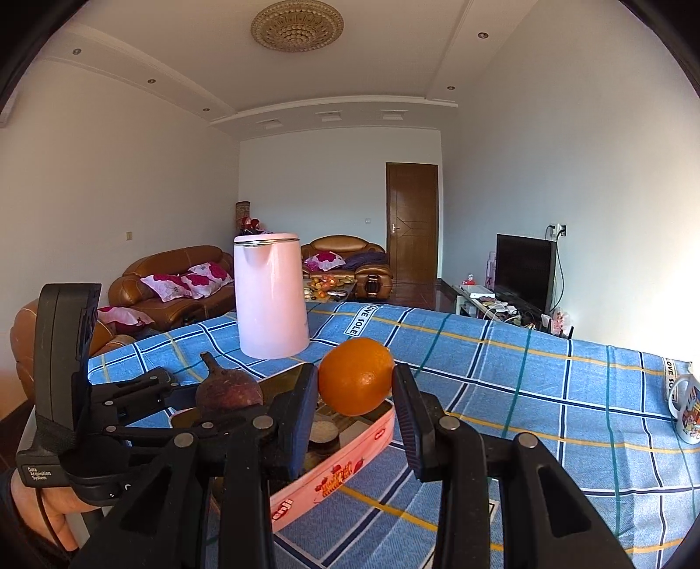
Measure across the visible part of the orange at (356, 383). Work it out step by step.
True span ≈ 3.6 cm
Edges: (356, 337), (356, 416)
Span in pixels = 416 - 337 = 79 px
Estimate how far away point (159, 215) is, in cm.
241.5
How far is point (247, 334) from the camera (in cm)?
45.2
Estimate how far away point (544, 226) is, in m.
1.459
